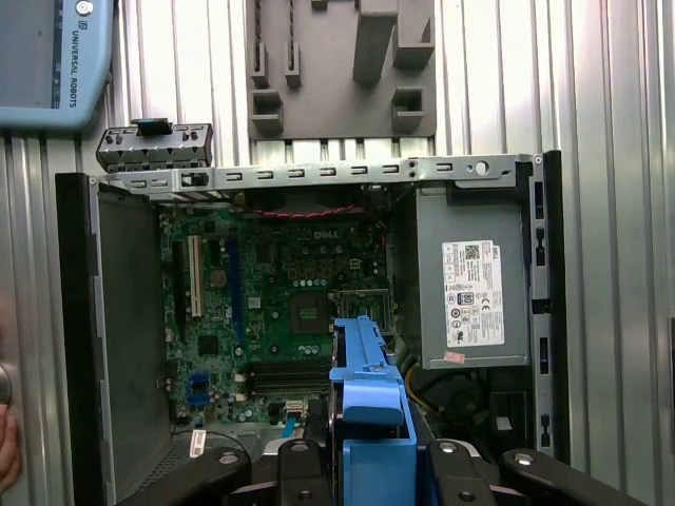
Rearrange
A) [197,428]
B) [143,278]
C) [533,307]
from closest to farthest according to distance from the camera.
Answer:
[533,307], [143,278], [197,428]

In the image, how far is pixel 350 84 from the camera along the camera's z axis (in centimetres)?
45.7

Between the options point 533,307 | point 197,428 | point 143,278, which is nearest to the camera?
point 533,307

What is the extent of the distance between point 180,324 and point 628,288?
19.63 inches

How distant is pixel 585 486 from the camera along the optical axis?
0.09m

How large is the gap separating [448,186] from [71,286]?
0.920ft

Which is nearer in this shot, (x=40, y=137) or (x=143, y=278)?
(x=143, y=278)

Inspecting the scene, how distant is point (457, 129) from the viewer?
465mm

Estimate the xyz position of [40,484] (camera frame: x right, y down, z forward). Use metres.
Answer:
(-0.342, 0.260, 0.476)

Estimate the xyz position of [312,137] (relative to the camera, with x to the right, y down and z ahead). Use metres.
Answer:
(-0.028, -0.134, 0.459)

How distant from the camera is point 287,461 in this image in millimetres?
101

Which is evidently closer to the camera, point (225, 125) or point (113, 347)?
point (113, 347)

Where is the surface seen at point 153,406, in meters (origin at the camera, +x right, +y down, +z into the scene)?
(-0.186, 0.149, 0.417)

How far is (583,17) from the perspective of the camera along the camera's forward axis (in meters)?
0.46

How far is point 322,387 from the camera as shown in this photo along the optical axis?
447 mm

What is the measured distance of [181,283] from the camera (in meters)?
0.45

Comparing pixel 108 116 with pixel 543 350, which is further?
pixel 108 116

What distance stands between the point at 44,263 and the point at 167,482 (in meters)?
0.48

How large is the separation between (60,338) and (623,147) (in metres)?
0.68

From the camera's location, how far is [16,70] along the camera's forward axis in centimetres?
43.6

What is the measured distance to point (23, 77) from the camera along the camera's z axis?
43.5 centimetres

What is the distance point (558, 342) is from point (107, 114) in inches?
19.85

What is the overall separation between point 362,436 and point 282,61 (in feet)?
1.41
